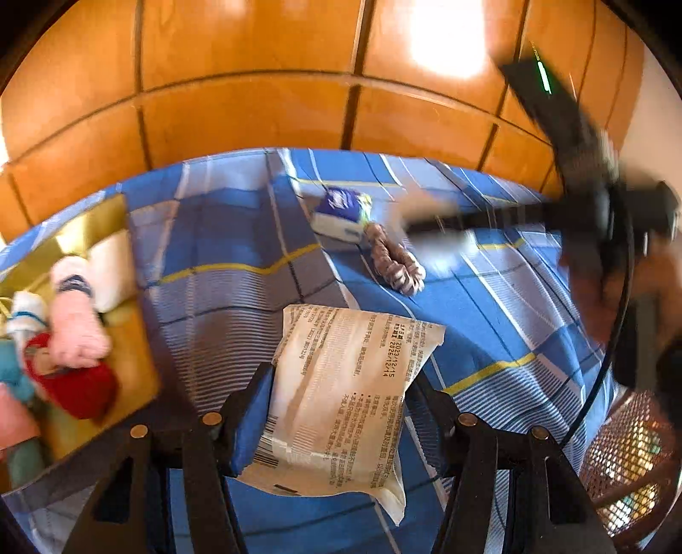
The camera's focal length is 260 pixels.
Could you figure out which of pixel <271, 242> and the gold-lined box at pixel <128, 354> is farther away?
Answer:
Pixel <271, 242> is farther.
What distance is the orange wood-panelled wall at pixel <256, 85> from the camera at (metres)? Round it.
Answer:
Estimated at 0.30 metres.
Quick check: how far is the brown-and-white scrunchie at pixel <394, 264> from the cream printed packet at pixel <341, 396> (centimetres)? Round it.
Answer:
Roughly 14 centimetres in a straight line.
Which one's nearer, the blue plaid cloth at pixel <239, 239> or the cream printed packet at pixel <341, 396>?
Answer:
Closer: the cream printed packet
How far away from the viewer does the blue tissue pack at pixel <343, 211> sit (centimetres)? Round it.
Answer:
Roughly 24 centimetres from the viewpoint.
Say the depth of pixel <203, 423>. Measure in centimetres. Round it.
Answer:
Approximately 7 centimetres.
